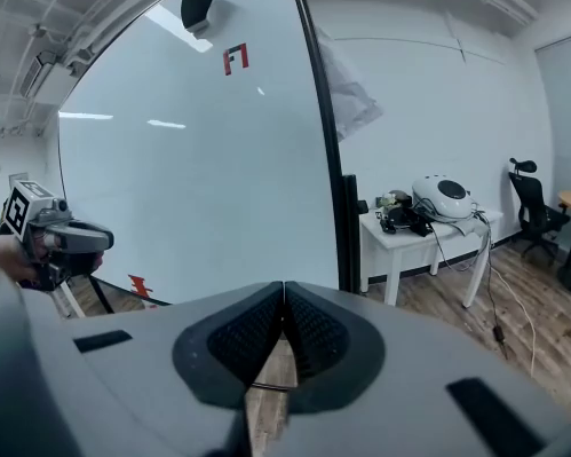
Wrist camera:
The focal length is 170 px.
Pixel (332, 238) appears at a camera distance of 31.4 centimetres.
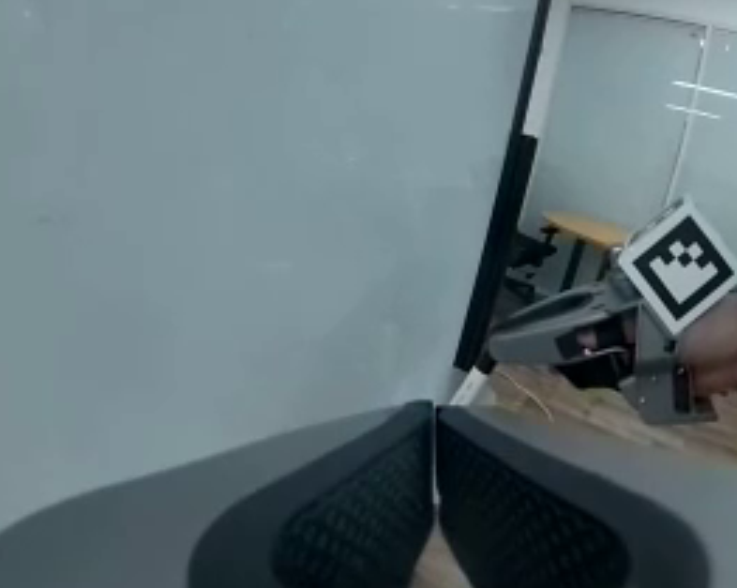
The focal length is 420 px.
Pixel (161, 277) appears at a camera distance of 16.0 centimetres.
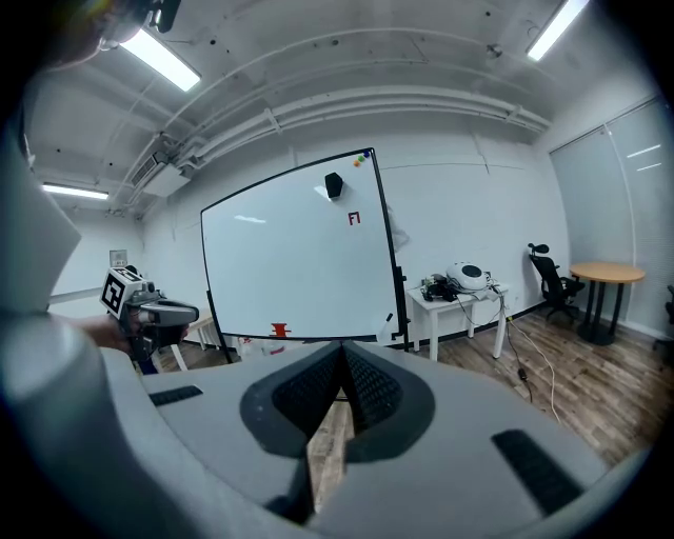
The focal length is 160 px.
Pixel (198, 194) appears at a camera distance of 205.7 centimetres.
